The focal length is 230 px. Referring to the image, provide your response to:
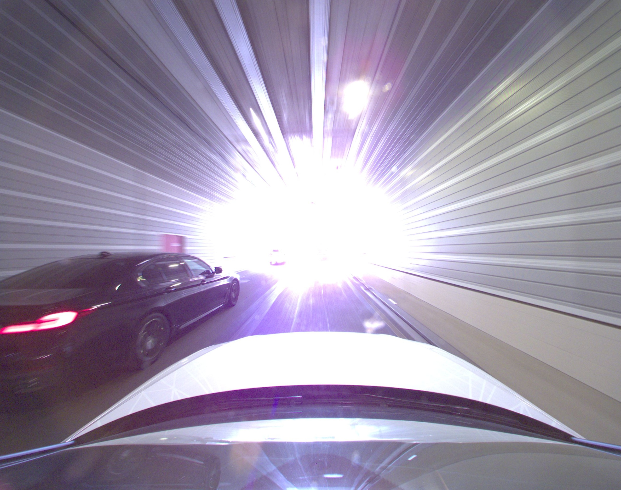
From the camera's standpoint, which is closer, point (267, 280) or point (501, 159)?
point (501, 159)

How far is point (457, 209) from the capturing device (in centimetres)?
452

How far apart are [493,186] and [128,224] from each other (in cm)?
921

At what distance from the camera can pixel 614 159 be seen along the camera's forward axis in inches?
84.4

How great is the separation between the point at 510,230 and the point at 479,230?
614mm

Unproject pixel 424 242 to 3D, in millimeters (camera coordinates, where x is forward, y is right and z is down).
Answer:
(5929, 2807, -38)

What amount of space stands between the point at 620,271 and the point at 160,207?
10.8m

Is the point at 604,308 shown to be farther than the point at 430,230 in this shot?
No

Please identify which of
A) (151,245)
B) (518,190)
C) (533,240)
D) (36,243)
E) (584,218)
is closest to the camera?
(584,218)

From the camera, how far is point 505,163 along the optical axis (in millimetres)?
3362

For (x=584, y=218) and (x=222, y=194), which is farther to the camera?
(x=222, y=194)

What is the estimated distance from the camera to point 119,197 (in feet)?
22.3

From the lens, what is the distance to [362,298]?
664 cm

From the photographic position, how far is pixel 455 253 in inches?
183

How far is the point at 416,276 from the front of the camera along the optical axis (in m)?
6.49

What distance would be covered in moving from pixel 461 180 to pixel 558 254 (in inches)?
85.2

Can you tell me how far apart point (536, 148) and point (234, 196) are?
15265 millimetres

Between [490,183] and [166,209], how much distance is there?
32.7 ft

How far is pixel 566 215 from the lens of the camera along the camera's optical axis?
2.57m

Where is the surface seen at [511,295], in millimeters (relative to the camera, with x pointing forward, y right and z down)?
(3330, 2816, 738)

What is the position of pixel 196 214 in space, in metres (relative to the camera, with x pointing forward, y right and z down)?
(11.02, -5.63, -1.39)

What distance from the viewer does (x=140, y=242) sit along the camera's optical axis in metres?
7.58

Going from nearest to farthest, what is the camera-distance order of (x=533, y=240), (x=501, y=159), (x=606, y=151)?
(x=606, y=151) < (x=533, y=240) < (x=501, y=159)
